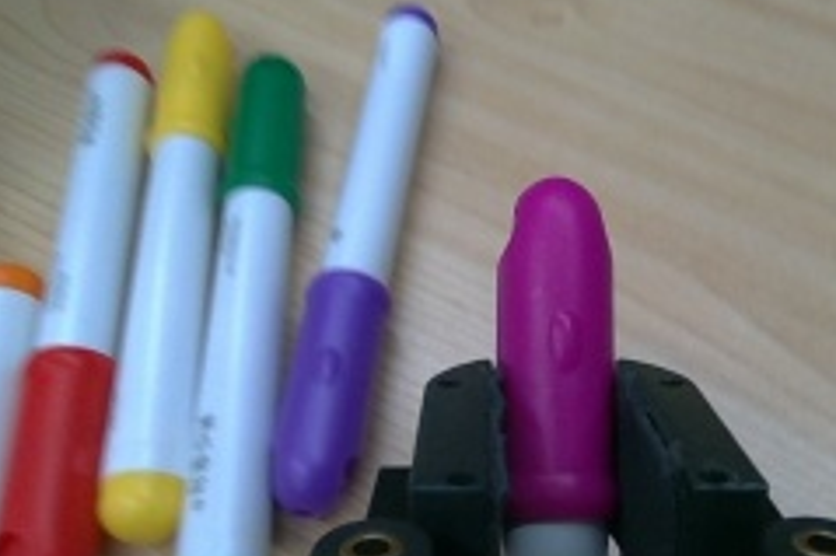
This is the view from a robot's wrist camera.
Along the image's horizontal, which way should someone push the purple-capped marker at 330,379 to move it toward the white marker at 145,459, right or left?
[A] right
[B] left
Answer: B
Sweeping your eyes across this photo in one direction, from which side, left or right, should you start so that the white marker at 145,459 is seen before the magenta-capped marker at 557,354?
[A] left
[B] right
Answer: A
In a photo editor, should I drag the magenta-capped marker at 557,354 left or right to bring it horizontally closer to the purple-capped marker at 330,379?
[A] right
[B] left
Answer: B
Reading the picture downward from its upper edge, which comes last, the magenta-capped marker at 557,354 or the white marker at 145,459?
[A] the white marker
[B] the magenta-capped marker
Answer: A
